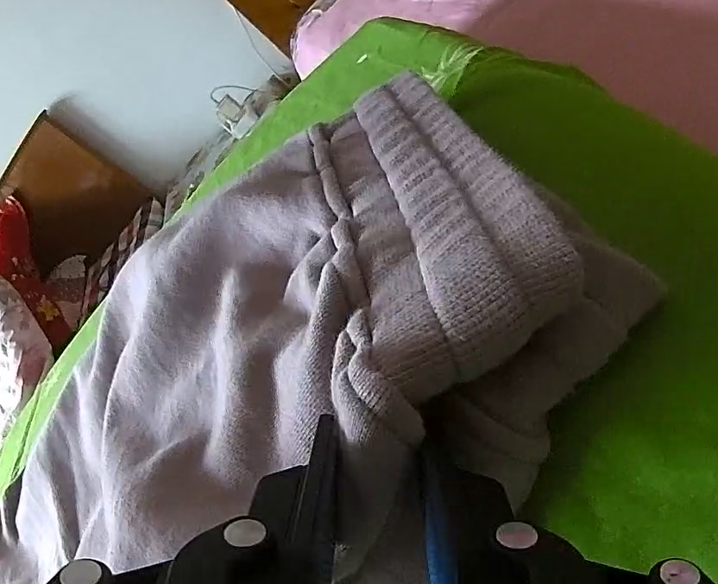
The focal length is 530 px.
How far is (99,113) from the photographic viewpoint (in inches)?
56.88

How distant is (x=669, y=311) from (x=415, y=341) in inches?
2.74

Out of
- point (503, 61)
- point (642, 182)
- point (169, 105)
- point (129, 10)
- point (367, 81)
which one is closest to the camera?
point (642, 182)

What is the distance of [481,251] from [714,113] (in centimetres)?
23.9

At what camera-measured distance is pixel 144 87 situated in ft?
4.73

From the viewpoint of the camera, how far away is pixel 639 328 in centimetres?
12.7

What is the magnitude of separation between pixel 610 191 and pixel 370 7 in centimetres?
83.8

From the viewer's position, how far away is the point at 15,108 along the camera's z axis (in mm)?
1350

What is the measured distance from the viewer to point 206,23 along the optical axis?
1.38m

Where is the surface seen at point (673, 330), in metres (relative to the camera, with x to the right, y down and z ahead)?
(0.081, 0.010, 0.120)

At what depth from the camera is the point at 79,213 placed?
156.7cm

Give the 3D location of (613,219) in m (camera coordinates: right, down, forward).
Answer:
(0.079, -0.023, 0.152)

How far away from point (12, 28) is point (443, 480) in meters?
1.75

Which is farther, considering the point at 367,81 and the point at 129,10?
the point at 129,10

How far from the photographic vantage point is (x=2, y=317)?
4.040 ft

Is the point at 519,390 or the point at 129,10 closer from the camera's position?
the point at 519,390

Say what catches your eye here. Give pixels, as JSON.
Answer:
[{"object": "pants", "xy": [459, 231]}]

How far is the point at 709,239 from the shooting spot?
0.411 feet
